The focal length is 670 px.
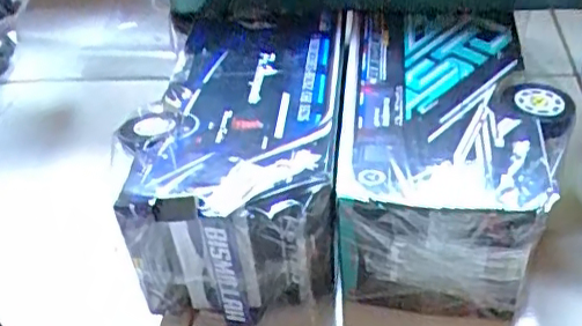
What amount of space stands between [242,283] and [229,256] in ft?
0.114

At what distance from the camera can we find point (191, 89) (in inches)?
23.05

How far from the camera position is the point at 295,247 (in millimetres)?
511

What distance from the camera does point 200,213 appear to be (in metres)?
0.472

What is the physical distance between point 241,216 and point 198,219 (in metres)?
0.030

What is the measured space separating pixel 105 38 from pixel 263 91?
1.220 feet

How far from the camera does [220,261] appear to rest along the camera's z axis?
496mm

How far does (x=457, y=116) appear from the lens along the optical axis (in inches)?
20.77

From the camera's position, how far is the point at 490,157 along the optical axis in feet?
1.704

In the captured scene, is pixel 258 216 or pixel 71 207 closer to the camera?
pixel 258 216

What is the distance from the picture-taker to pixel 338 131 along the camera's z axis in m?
0.532

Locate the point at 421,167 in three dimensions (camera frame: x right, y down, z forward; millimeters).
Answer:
(97, 3, 495)

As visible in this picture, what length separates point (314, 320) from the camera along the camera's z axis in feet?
1.784

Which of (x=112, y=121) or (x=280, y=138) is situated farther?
(x=112, y=121)

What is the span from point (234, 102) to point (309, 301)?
18.1cm

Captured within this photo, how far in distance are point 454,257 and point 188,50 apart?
32.0 cm

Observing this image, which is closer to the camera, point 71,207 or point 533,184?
point 533,184

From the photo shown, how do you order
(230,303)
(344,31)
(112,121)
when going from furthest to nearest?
(112,121) → (344,31) → (230,303)

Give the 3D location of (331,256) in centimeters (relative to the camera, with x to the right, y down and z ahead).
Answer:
(3.2, 7.4, 53.2)

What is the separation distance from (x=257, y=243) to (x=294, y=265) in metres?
0.044

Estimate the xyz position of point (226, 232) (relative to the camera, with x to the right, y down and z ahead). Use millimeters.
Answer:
(-46, 50, 477)

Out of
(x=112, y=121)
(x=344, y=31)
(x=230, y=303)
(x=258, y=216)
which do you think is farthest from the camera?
(x=112, y=121)

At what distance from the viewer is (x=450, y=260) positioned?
0.503 m
